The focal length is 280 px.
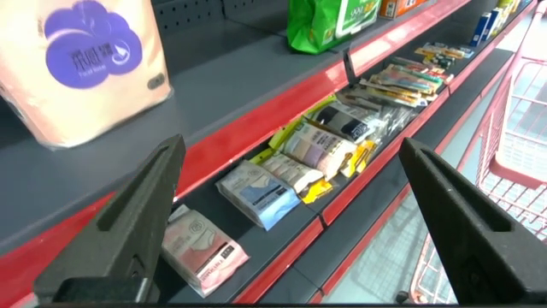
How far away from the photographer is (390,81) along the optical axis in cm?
109.4

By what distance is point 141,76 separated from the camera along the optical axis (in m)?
0.301

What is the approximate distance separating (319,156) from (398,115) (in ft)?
1.199

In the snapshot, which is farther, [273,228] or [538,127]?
[538,127]

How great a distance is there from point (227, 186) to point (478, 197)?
0.684m

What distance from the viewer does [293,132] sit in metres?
0.861

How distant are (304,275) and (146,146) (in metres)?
0.842

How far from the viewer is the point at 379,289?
104.5cm

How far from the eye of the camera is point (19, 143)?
12.11 inches

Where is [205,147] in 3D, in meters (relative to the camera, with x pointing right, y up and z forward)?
(-0.070, 0.013, 0.296)

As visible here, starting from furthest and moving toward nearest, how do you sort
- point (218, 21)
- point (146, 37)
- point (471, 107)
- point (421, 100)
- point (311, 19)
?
point (471, 107), point (421, 100), point (218, 21), point (311, 19), point (146, 37)

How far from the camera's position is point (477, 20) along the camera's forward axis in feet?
4.730

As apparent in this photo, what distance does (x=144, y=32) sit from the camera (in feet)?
0.937

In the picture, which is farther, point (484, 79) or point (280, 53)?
point (484, 79)

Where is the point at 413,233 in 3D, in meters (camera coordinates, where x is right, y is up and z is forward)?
(0.613, -0.314, 1.205)

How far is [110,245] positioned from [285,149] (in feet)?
2.587

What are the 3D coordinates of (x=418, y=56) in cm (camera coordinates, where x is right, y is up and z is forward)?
(67.9, 48.4, 128.3)

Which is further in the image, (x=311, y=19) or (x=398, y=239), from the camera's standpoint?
(x=398, y=239)

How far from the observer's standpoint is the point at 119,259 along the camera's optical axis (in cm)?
7.1

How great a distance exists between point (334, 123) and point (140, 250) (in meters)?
0.790

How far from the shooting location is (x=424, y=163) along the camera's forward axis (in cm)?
10.5

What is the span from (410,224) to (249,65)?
112.8 centimetres

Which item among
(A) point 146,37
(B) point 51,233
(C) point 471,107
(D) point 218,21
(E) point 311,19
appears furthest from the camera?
(C) point 471,107
